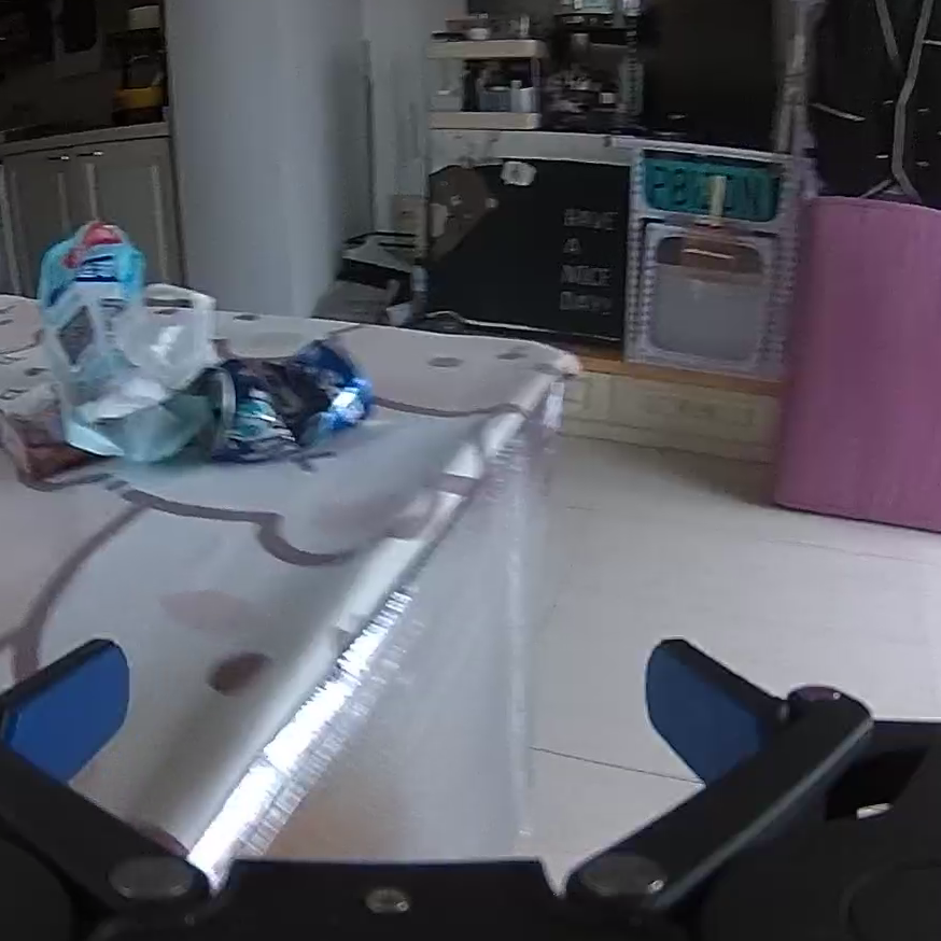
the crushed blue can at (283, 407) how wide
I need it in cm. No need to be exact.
I'd estimate 10 cm.

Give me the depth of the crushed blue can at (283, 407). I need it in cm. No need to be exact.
I'd say 49 cm.

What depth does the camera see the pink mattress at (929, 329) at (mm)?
Looks like 1523 mm.

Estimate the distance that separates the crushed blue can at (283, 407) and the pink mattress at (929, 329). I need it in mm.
1662 mm or so.

